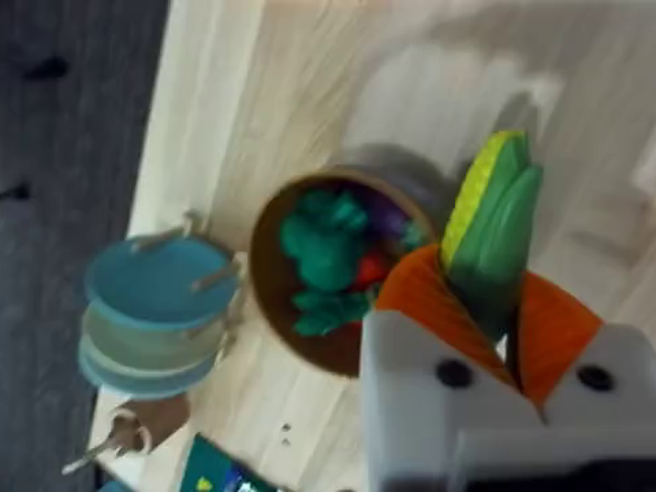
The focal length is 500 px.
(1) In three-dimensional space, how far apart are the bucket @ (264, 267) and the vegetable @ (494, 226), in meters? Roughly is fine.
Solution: 0.20 meters
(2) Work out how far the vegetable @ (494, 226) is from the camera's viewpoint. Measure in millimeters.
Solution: 173 millimeters
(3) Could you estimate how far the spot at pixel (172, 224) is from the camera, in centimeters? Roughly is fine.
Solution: 49 centimeters
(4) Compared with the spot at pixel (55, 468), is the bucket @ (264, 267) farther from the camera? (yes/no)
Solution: no
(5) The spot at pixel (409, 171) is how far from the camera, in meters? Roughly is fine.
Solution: 0.37 meters
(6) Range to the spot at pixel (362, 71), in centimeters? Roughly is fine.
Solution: 37 centimeters
